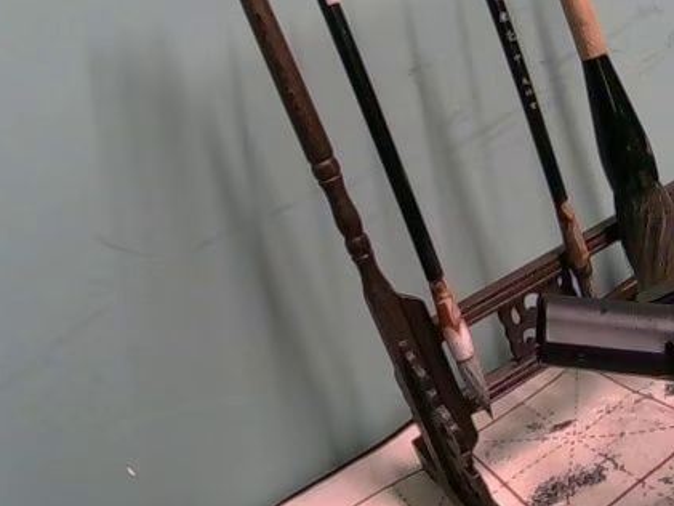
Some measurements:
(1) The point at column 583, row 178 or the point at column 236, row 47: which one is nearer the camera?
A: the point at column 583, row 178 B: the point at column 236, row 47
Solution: B
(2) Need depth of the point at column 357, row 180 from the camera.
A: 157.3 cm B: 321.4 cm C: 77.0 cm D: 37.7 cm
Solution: D
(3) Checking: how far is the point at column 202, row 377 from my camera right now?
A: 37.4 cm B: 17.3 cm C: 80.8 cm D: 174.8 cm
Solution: A
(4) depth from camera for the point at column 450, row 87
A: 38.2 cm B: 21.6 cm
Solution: A
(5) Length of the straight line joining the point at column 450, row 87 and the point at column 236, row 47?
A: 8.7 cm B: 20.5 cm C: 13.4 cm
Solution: C
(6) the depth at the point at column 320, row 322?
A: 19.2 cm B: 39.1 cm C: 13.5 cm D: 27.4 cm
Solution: B
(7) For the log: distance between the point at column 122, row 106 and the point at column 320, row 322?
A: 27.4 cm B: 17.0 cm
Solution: B
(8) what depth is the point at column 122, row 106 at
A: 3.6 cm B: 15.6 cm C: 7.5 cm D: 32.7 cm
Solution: D
